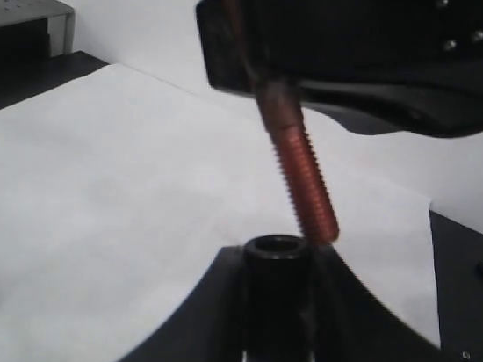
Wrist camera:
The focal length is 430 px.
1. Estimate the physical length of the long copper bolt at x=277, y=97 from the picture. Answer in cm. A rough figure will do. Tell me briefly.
A ruler laid along the long copper bolt at x=277, y=97 would read about 4 centimeters.
